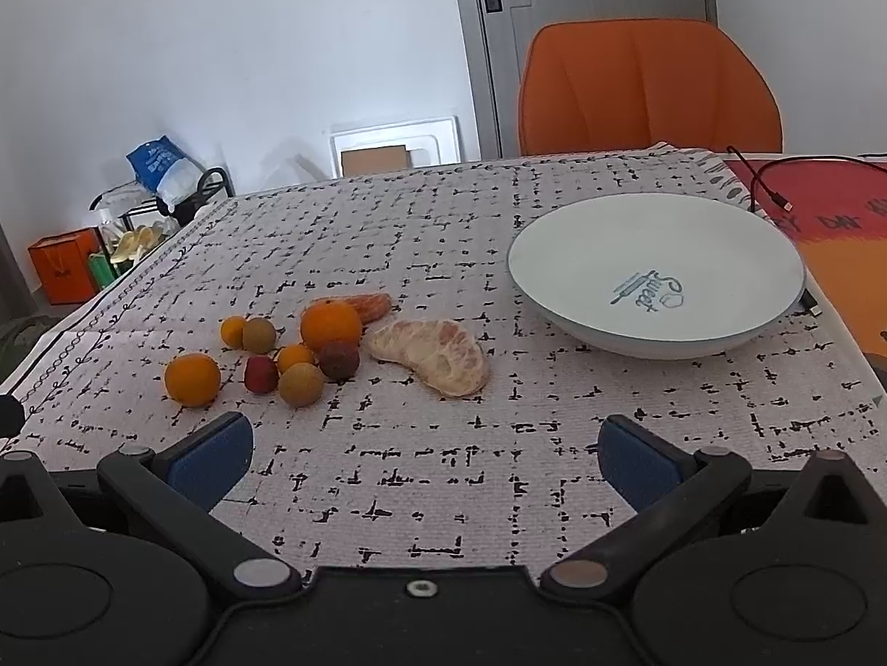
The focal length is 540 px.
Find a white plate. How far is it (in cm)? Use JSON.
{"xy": [646, 275], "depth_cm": 36.9}
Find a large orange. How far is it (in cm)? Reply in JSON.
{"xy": [328, 321], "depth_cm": 34.8}
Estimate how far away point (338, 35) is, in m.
1.720
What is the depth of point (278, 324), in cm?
40.9
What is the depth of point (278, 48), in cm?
176.6
